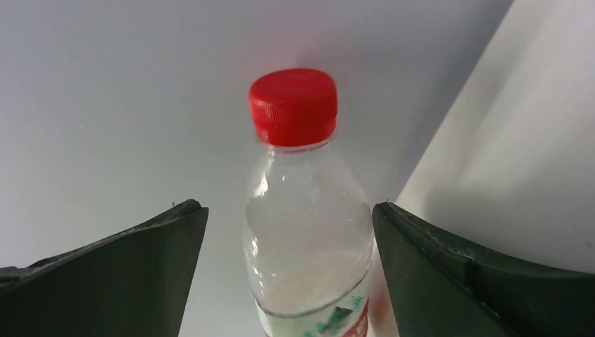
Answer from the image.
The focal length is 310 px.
(1) The bottle seen at (309, 233) — depth? In cm, please. Roughly is fine. Answer in JSON.
Solution: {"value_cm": 13}
(2) The red cap seen at (292, 96) — depth? In cm, please. Roughly is fine. Answer in JSON.
Solution: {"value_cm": 11}
(3) Ignore everything else; how wide is the red cap seen at (292, 96)? In cm, please. Roughly is fine. Answer in JSON.
Solution: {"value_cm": 3}
